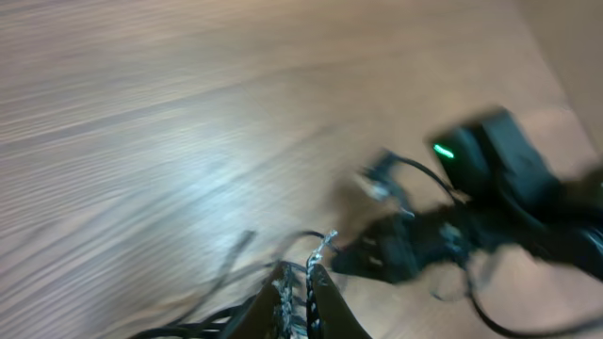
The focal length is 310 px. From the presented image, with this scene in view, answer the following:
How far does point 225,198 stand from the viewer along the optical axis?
37.1cm

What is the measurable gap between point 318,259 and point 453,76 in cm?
42.5

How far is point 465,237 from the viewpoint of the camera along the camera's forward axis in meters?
0.281

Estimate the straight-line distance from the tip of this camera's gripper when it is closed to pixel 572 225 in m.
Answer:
0.222

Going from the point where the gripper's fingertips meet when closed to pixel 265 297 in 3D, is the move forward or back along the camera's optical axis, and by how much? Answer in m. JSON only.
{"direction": "back", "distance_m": 0.026}

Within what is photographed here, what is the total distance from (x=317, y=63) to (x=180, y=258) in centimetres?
33.0

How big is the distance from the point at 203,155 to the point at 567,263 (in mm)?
358

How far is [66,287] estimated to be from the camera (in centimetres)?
29.7

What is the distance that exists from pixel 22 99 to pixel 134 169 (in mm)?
132

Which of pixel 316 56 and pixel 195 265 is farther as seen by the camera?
pixel 316 56

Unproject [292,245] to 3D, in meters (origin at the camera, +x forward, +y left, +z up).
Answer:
(0.386, 0.012, -0.095)

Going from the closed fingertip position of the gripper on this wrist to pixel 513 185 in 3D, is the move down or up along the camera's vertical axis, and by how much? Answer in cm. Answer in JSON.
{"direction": "up", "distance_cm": 2.1}

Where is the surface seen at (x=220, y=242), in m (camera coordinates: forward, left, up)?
(0.357, 0.095, -0.085)

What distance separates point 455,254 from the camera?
28.7 centimetres

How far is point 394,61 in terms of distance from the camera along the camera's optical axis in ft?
1.711

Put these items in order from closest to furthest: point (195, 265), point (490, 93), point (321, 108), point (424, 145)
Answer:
point (195, 265), point (321, 108), point (424, 145), point (490, 93)

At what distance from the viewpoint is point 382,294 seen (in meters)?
0.413

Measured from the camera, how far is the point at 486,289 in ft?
1.567

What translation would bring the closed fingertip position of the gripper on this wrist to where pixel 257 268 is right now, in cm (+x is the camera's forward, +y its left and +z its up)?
(27.0, 5.2, -8.4)

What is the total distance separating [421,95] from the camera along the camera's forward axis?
0.525 meters

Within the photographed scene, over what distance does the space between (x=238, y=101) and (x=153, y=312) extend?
10.46 inches

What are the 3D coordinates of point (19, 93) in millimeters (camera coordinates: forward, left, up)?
(321, 300, 81)

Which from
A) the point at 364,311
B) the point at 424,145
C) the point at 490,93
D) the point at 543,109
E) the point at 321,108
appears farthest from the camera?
the point at 543,109

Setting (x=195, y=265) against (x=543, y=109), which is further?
(x=543, y=109)

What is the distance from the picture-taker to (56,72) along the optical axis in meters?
0.337

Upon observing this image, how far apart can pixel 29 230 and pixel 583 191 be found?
48.0cm

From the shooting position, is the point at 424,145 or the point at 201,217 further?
the point at 424,145
